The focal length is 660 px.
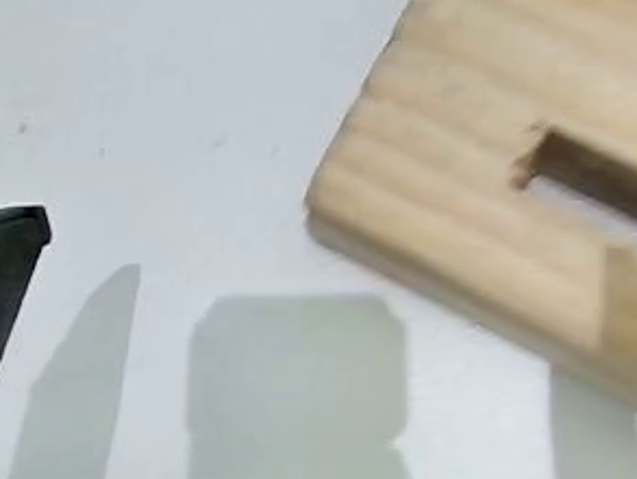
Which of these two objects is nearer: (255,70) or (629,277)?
(629,277)

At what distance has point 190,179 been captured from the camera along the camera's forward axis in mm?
154

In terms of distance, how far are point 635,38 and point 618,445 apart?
0.266 ft

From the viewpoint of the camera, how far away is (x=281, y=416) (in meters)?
0.140

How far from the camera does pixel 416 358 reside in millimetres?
139

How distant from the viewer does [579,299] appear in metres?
0.118

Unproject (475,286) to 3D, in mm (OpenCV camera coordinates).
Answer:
(29, 9, 122)

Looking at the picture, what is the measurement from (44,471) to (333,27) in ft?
0.379

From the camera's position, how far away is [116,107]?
0.162 meters

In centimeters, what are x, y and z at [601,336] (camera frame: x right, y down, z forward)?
(5.1, 1.7, 11.7)

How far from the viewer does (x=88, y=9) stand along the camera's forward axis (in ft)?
0.549

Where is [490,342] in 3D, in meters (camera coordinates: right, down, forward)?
(0.036, 0.021, 0.137)

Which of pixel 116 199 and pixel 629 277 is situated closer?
pixel 629 277

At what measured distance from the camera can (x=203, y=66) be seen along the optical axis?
16.0cm

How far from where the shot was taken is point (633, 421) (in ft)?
0.430

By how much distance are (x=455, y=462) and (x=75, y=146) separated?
11.1cm

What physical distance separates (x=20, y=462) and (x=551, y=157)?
0.125 meters

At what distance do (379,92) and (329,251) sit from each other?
0.121 ft

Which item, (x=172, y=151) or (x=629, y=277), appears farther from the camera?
(x=172, y=151)

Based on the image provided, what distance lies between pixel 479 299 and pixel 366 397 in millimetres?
32

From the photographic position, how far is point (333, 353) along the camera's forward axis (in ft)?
0.463
